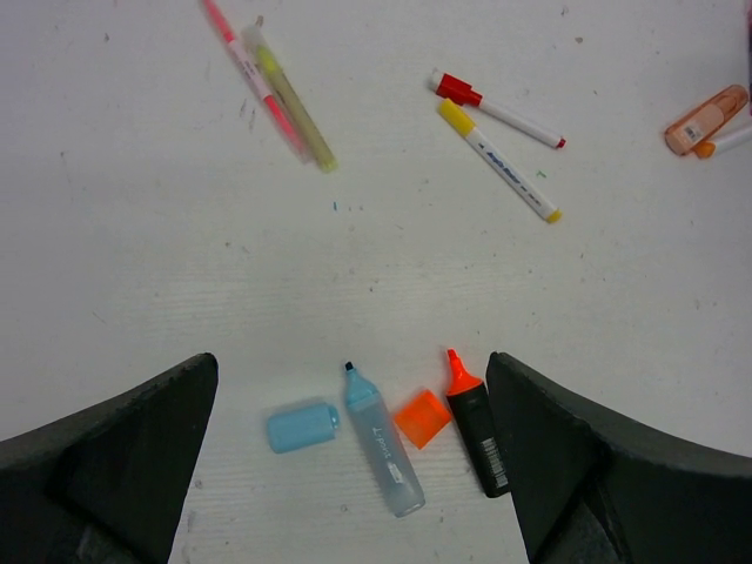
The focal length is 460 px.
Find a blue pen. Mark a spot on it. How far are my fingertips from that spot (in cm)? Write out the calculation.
Where the fingertips would meet: pixel (357, 361), depth ≈ 14.8 cm
Blue pen: pixel (397, 482), depth ≈ 29.4 cm
Ahead = object depth − fingertip depth = 29.4 − 14.8 = 14.6 cm
Right of the fingertips ≈ 1.7 cm
Down from the fingertips ≈ 10.2 cm
Distance = √(ahead² + right² + down²) = √(14.6² + 1.7² + 10.2²) = 17.9 cm
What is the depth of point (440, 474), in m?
0.305
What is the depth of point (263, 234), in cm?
31.3
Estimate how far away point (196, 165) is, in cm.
31.4
